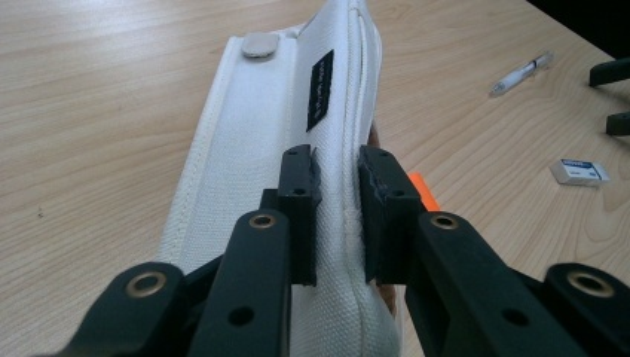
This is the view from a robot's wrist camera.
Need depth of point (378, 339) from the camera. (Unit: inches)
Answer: 3.4 inches
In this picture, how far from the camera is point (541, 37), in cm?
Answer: 41.4 centimetres
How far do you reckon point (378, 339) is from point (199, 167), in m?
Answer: 0.144 metres
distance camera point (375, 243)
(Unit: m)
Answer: 0.089 metres
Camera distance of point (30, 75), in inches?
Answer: 8.1 inches
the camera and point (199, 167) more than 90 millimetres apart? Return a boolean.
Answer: True
